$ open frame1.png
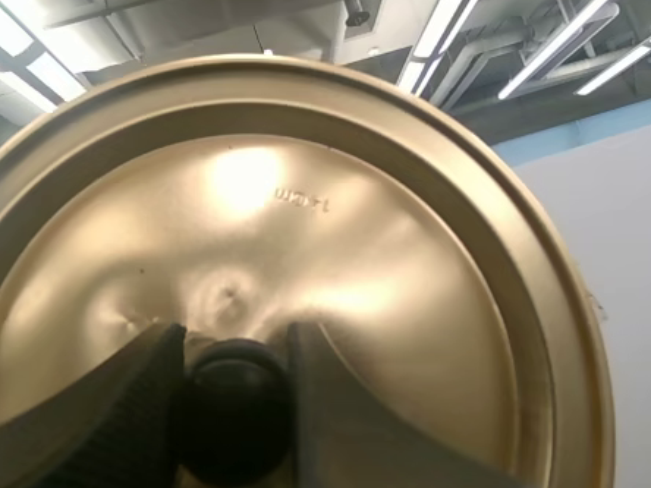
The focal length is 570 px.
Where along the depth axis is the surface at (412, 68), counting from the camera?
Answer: 378 centimeters.
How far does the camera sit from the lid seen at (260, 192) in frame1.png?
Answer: 15 centimeters.
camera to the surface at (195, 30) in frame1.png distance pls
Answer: 265 centimeters.
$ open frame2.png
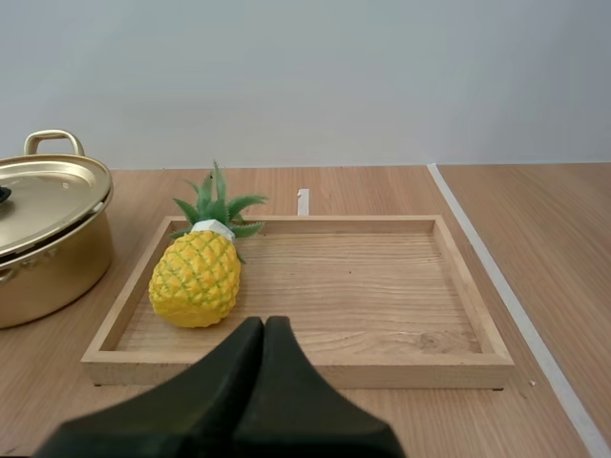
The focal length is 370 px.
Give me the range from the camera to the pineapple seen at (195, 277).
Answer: 23 centimeters.
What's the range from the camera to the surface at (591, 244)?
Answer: 34 centimeters.
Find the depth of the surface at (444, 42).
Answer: 39 centimeters.
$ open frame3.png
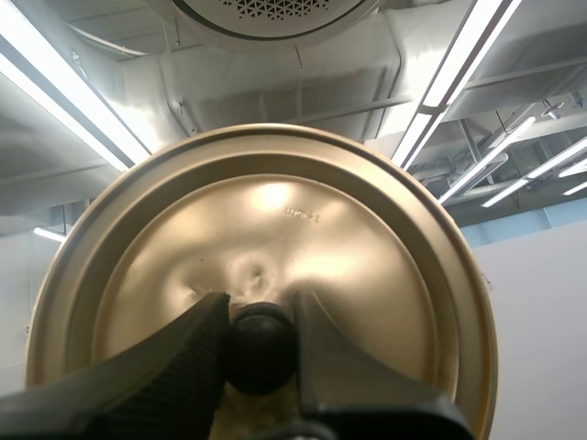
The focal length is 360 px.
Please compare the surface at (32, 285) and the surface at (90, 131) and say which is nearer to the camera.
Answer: The surface at (90, 131).
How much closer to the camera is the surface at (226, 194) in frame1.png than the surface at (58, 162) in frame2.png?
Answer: 19 centimeters.
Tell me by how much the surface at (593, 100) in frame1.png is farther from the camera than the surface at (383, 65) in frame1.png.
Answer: 91 centimeters.
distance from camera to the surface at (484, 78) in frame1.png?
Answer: 513 centimeters.
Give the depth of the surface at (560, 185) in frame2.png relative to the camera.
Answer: 43 centimeters.
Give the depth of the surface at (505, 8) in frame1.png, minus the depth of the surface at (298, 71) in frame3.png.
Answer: 218 centimeters.
